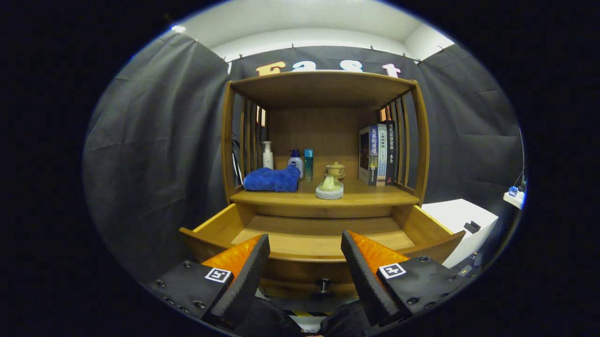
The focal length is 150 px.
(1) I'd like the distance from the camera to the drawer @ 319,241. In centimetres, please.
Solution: About 38.1 cm.
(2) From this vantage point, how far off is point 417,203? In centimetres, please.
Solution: About 32.4 cm.
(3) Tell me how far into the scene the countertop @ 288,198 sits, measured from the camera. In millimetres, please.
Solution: About 424 mm.
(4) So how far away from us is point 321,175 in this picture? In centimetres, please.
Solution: About 73.4 cm.
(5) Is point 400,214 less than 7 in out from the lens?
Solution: Nope.
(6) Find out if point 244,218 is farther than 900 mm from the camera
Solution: Nope.
